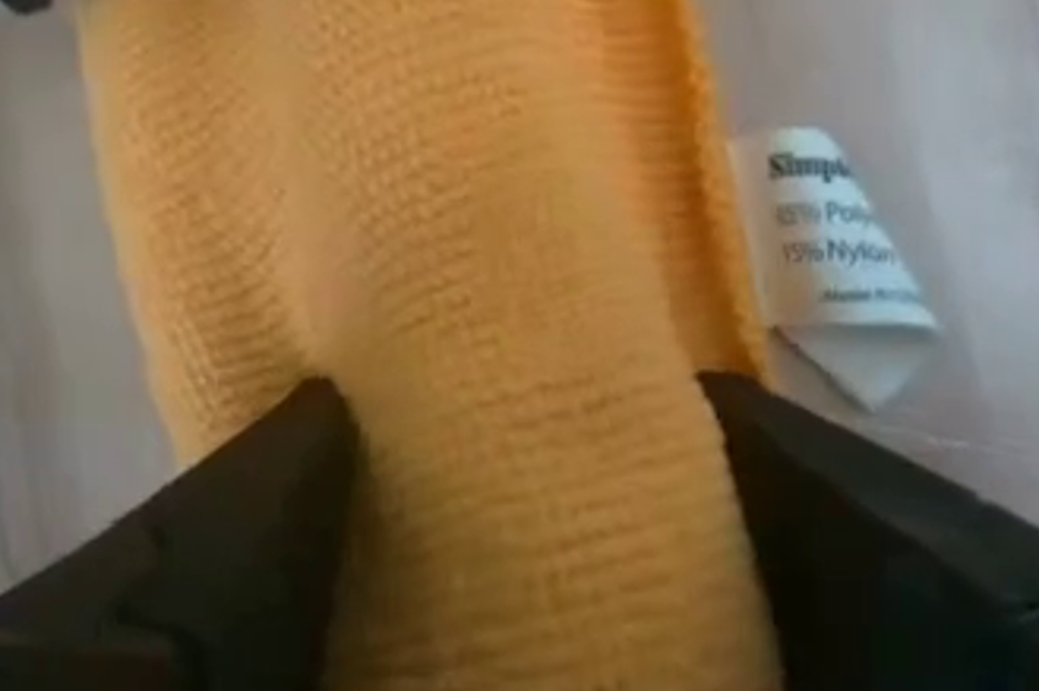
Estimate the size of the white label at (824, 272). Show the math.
Real size ~ 3.0 cm
Edge pixels: (747, 136), (895, 397)
Size in the image = sqrt((895 - 747)**2 + (397 - 136)**2) = 300 px
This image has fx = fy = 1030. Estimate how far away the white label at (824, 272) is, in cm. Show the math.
Depth = focal length * real size / size in the image = 1030 * 3.0 / 300 = 10.3 cm
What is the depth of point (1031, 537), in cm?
6.9
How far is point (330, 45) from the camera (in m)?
0.103
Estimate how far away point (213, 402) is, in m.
0.108
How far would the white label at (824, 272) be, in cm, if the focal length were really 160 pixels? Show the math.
Depth = focal length * real size / size in the image = 160 * 3.0 / 300 = 1.6 cm
